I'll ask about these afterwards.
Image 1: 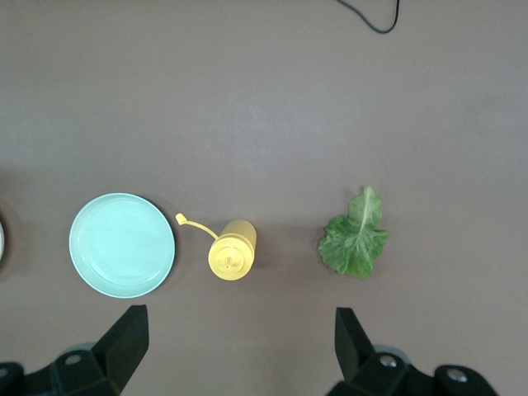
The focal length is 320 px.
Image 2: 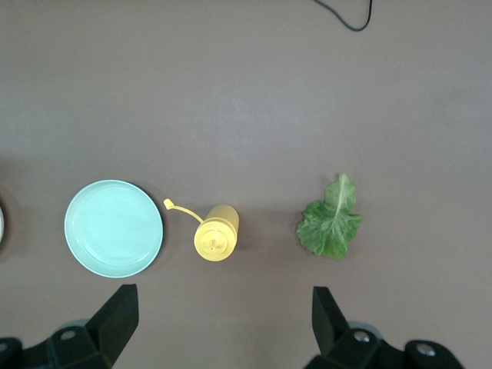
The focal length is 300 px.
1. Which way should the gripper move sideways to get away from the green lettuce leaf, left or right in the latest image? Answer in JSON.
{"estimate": "left"}
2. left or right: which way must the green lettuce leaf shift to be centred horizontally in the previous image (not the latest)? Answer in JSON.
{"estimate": "left"}
